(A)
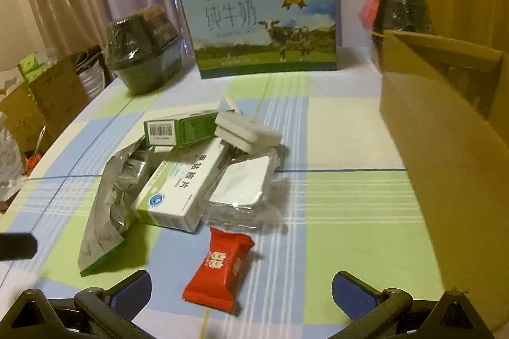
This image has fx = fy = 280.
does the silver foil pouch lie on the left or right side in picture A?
left
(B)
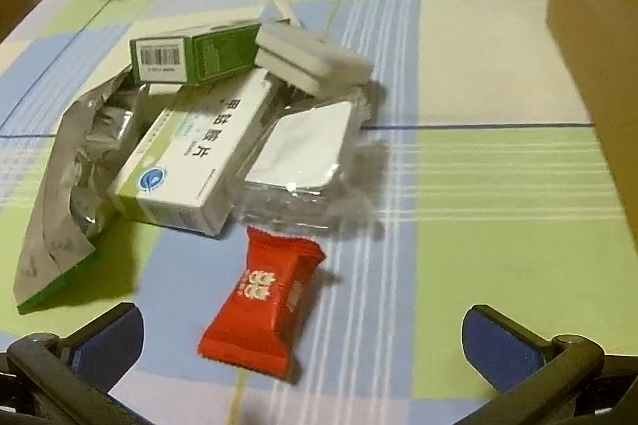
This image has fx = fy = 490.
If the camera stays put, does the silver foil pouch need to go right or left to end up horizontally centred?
right
